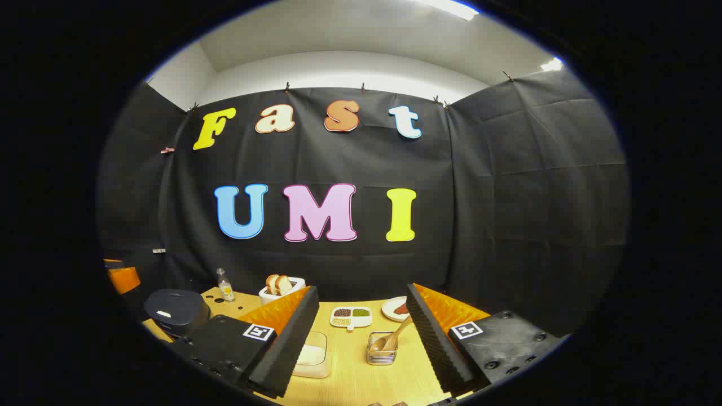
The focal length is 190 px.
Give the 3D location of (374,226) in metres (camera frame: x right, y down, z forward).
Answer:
(0.060, 0.113, 0.913)

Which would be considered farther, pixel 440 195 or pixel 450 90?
pixel 450 90

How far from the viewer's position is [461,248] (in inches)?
37.68

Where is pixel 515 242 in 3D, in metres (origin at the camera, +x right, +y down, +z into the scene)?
(0.794, 0.205, 0.670)

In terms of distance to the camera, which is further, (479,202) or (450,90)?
(450,90)

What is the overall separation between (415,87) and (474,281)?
1.723 metres

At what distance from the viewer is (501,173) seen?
0.801 metres

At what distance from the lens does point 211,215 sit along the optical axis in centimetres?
72.1

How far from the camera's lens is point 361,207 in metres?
0.908

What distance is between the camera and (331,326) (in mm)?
526

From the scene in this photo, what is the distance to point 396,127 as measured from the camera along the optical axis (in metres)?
1.026

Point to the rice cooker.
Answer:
(176, 310)

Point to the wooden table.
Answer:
(350,383)

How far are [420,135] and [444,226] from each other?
68.0 centimetres

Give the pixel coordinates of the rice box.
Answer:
(311, 356)

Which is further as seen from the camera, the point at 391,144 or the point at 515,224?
the point at 391,144

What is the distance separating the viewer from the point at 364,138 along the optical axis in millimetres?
959

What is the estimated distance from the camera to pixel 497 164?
0.823 m

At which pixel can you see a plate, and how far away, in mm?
(393, 305), 671 mm

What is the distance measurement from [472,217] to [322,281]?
37.15 inches

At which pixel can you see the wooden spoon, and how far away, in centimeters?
(396,333), 33.8 centimeters

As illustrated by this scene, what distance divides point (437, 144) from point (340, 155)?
2.221 ft

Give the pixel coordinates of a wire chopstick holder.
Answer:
(381, 350)
